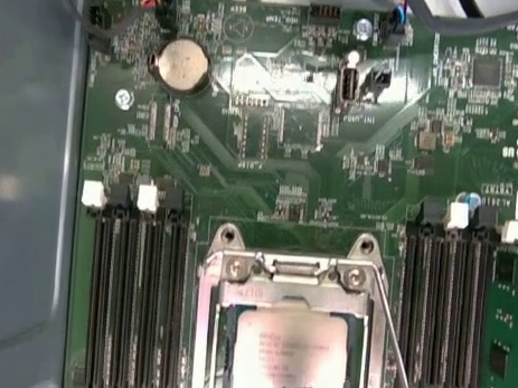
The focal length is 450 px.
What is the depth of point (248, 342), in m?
0.171
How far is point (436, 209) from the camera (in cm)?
16.1
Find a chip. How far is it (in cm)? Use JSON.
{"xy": [487, 68], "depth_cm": 17.9}
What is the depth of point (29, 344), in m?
0.156
